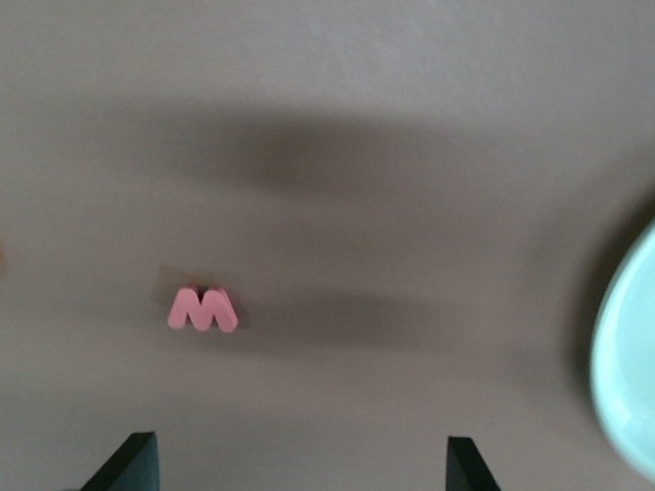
[request] In this picture, how far from the camera is the spot at pixel (587, 291)?
A) 12.0 cm
B) 51.7 cm
C) 24.9 cm
[reply] C)
[request] what is distance of the spot at pixel (321, 338) to the camera
A) 26.7 cm
B) 5.5 cm
C) 2.5 cm
D) 12.2 cm
[reply] A)
[request] The spot at pixel (143, 362) — depth?
A) 27.8 cm
B) 98.2 cm
C) 52.3 cm
D) 14.8 cm
[reply] A)
